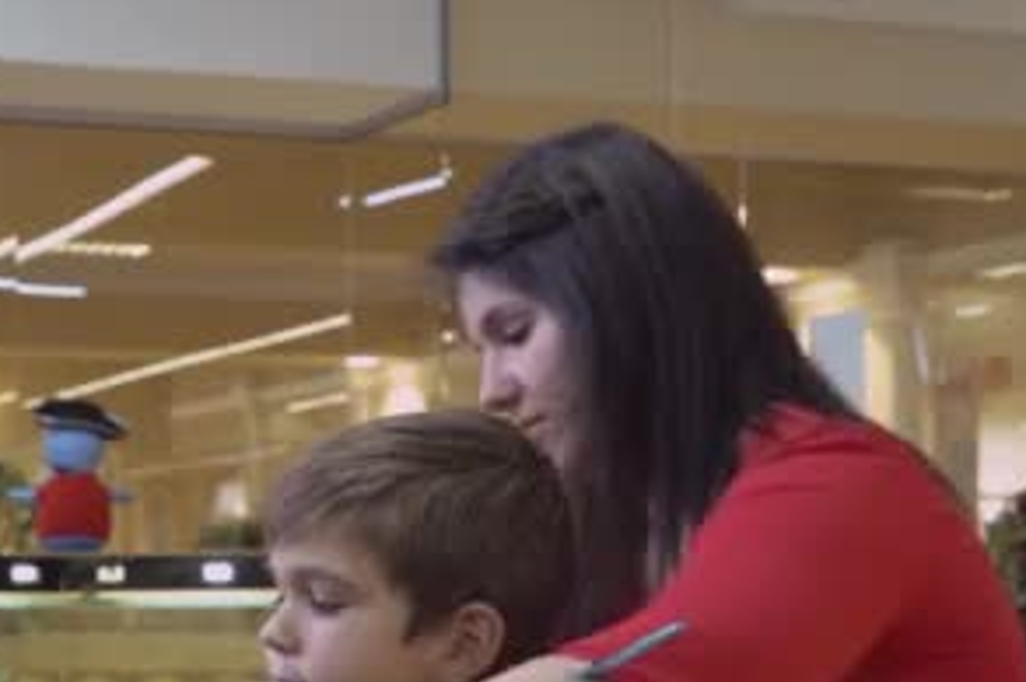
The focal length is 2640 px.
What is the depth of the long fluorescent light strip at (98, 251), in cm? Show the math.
Opposite edges: (58, 248), (153, 251)
Physical size ≈ 27.8 cm
Apparent size = sqrt((153 - 58)^2 + (251 - 248)^2) = 95 px
Distance = focal length * physical size / apparent size = 2640 * 27.8 / 95 = 772.5 cm
